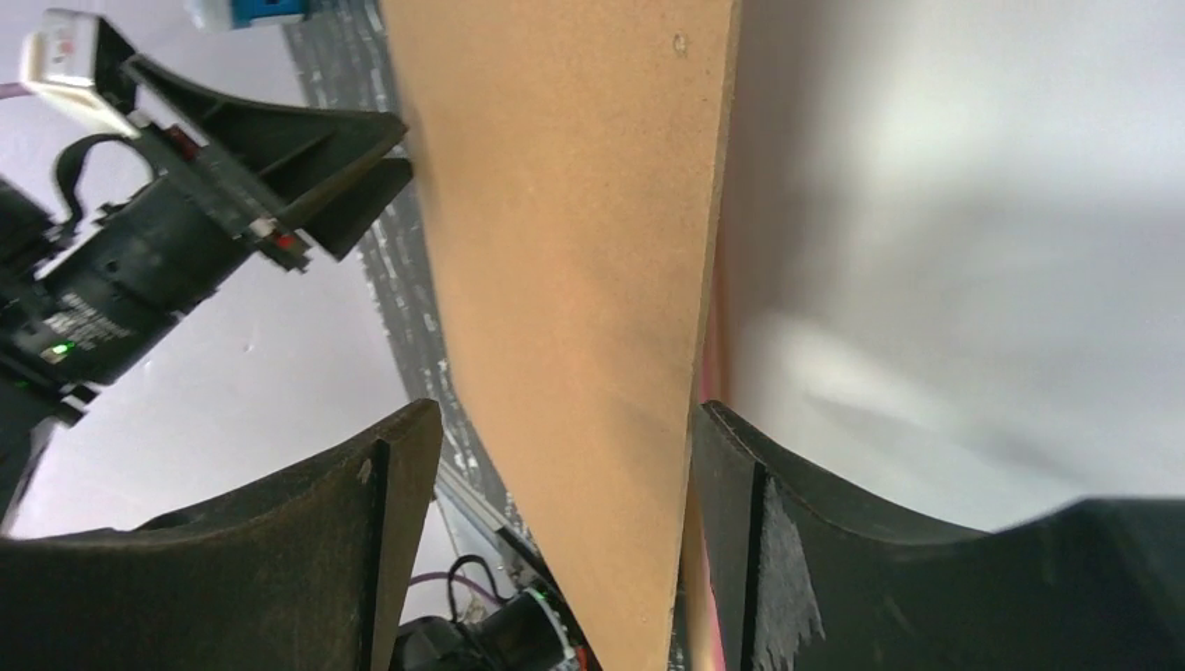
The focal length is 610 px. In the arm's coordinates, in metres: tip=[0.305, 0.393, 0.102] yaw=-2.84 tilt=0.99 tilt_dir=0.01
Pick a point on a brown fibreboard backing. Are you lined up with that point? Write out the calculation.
Brown fibreboard backing: pixel (598, 264)
Where the gripper would land if it went straight down: (680, 358)
Error right in the picture ≈ -0.043 m
Error up in the picture ≈ 0.008 m
Picture right, in the arm's axes = (cos(yaw), sin(yaw)) = (cos(-2.84), sin(-2.84)) = (-0.955, -0.297)
Picture up, in the arm's axes = (-sin(yaw), cos(yaw)) = (0.297, -0.955)
Move = error right · picture right + error up · picture up = -0.043 · (-0.955, -0.297) + 0.008 · (0.297, -0.955) = (0.043, 0.005) m
New position = tip + move = (0.305, 0.393) + (0.043, 0.005) = (0.348, 0.398) m
Length of the move = √(0.043² + 0.005²) = 0.043 m
Lined up (within 0.02 m)? 0.043 ≥ 0.02, so no
